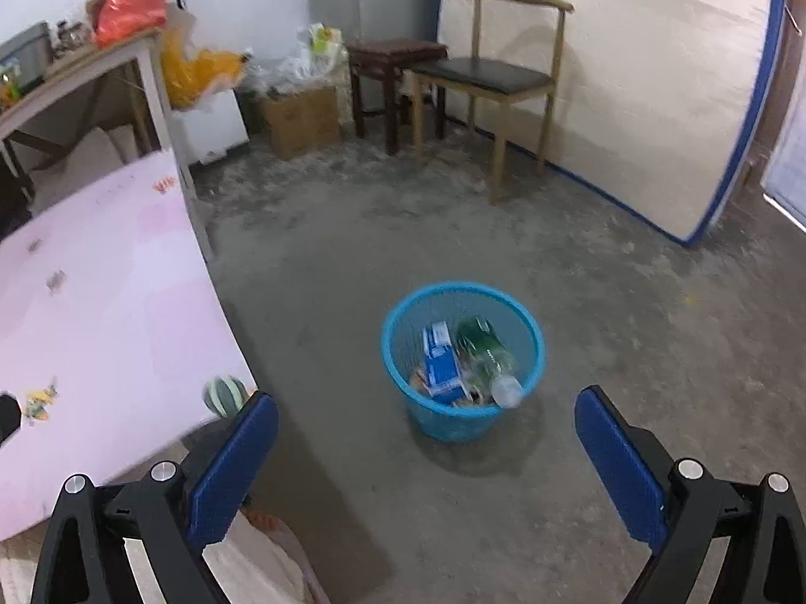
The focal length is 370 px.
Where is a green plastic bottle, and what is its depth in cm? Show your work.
Position in the image: (492, 362)
Opposite edges: (472, 374), (508, 352)
Span in the image = √((508 − 472)² + (374 − 352)²) = 42 px
True span ≈ 6.2 cm
Distance from the camera = focal length × true span / span in the image = 370 × 6.2 / 42 = 54.6 cm
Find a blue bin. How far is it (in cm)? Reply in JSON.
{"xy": [452, 303], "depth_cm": 66.2}
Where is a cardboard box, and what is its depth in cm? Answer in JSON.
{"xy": [303, 122], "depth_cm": 139.0}
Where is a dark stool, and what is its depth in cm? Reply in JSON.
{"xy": [383, 60], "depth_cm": 116.9}
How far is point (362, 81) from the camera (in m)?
1.468
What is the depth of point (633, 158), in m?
1.105
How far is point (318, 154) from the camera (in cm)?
148.6
